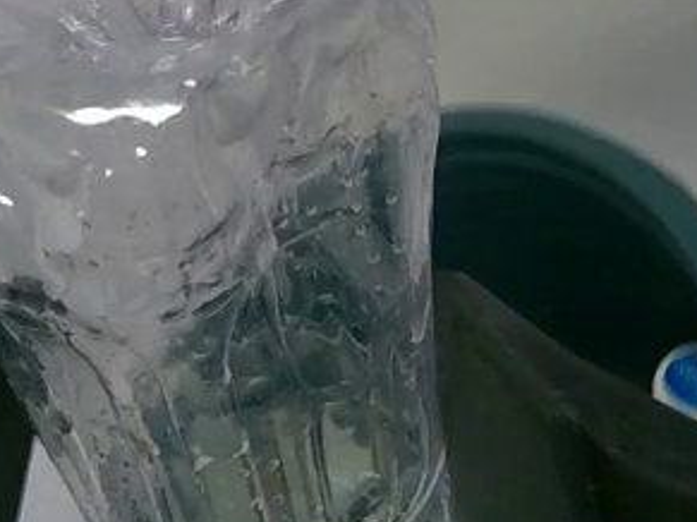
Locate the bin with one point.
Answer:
(628, 243)

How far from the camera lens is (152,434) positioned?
12.3cm

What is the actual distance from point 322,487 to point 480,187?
0.698 ft

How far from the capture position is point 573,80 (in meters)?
0.598

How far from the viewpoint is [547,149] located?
28.9 cm

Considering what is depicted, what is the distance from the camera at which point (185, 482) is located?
0.128 m

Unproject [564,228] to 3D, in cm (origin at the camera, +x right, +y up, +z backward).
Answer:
(7.5, 1.2, -33.8)

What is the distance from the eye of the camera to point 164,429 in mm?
123

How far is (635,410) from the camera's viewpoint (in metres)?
0.094

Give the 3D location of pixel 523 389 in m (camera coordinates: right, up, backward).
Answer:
(0.018, -0.013, -0.100)

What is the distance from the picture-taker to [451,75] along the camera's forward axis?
0.670 metres

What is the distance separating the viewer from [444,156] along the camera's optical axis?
32.6 cm
